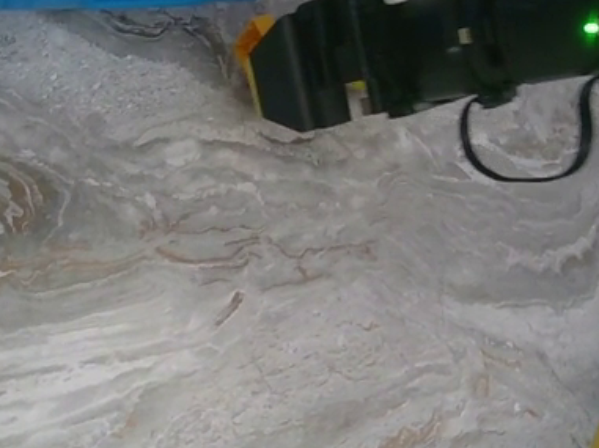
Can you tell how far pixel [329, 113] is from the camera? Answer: ~0.322m
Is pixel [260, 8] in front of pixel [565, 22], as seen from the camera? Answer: no
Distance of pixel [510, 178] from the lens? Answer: ~0.487m
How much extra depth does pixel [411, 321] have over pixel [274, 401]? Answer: ~0.065m
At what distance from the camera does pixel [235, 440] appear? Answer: ~0.304m
